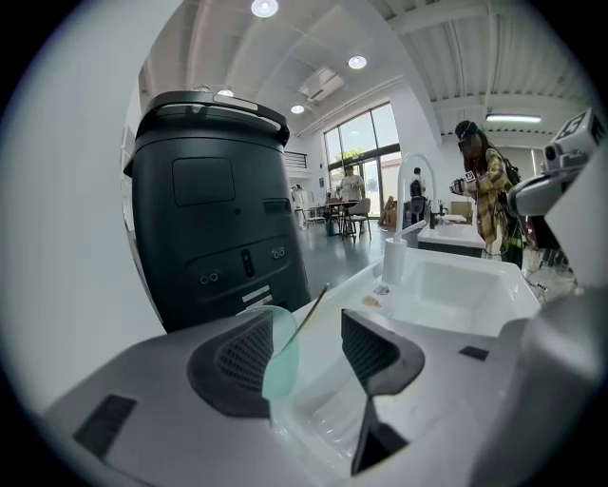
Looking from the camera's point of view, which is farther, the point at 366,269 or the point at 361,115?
the point at 361,115

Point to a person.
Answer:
(487, 195)

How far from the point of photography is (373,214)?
4.698 metres

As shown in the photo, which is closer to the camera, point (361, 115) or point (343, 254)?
point (343, 254)

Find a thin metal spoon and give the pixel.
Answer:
[313,309]

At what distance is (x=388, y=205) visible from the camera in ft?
12.575

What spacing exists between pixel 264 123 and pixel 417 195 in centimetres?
363.7

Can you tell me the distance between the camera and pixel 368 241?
261.6 cm

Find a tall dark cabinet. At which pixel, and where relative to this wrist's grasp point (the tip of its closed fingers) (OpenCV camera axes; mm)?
[214, 220], offset (-244, -107, 214)

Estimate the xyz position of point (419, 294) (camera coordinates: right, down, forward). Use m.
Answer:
(0.349, 0.166, 0.365)

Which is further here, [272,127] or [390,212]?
[390,212]

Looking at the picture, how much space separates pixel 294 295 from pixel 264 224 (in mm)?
300

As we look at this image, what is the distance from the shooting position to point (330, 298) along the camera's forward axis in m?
0.278

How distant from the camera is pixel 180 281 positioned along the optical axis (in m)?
0.274

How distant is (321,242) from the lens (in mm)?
2855

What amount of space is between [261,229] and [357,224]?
2995 mm

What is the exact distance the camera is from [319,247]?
100.21 inches

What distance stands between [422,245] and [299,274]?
77.9cm

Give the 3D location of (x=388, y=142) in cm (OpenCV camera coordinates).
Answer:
(251.4, -309.5, 360.0)

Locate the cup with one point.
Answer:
(277, 356)

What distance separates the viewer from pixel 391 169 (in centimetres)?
385.8
